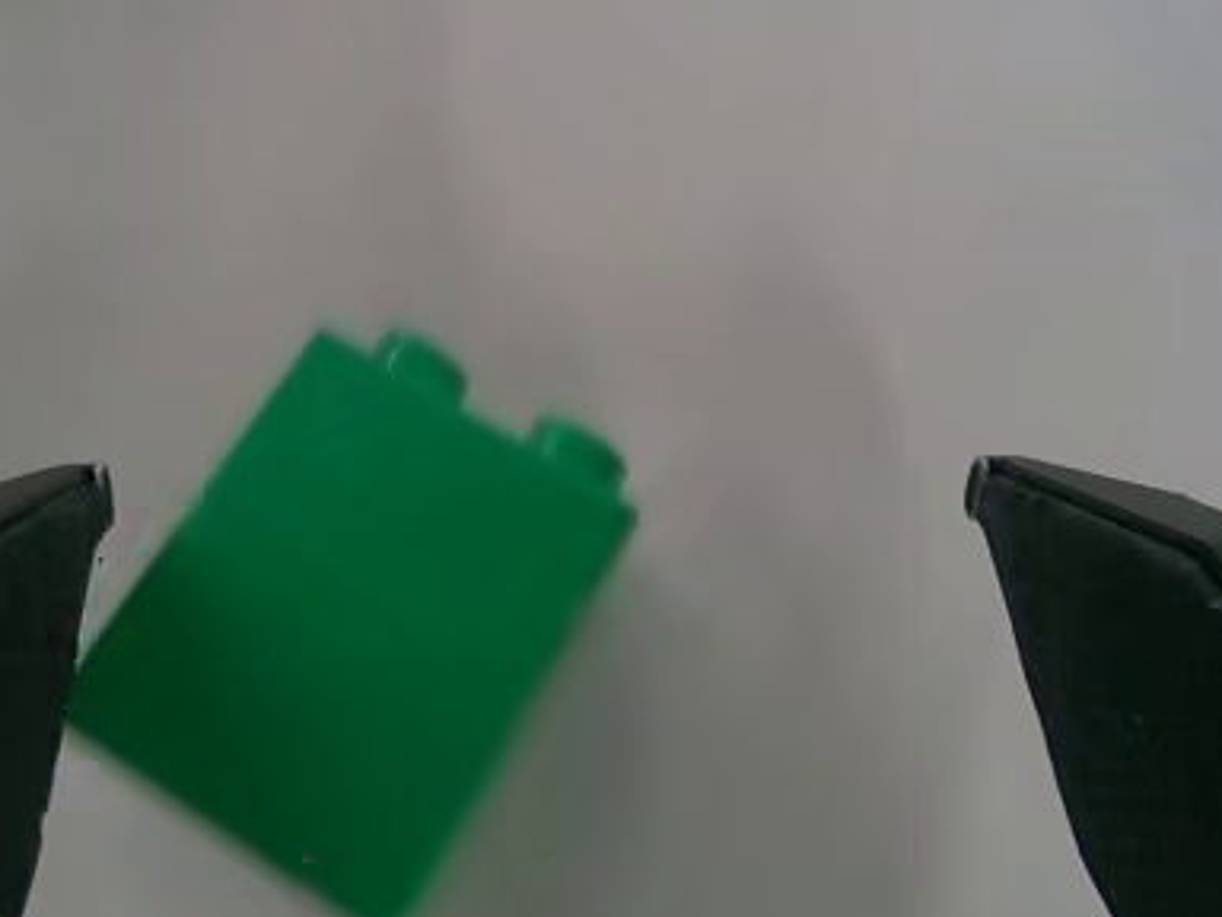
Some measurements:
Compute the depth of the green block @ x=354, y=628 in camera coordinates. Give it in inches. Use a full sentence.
Measured from the camera, the green block @ x=354, y=628 is 3.9 inches away.
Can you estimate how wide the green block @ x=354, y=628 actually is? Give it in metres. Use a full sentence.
Edge to edge, the green block @ x=354, y=628 spans 0.032 metres.
